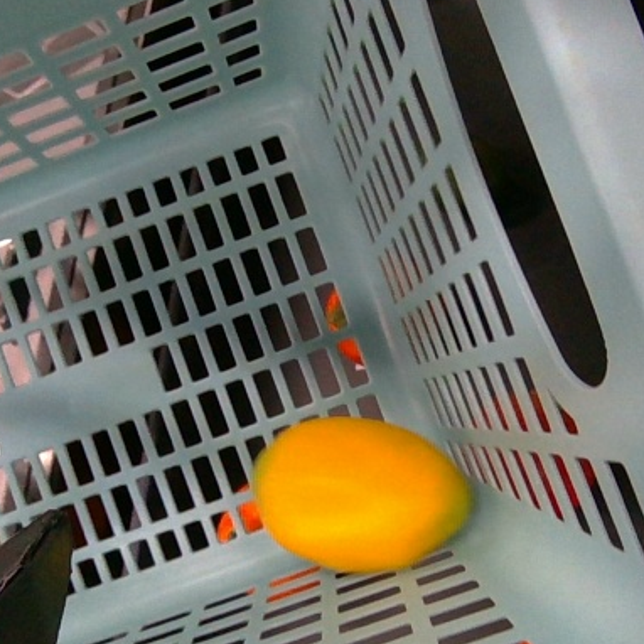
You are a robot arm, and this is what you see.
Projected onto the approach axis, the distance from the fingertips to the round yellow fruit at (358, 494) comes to thirteen centimetres.
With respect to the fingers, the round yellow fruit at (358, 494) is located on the right.
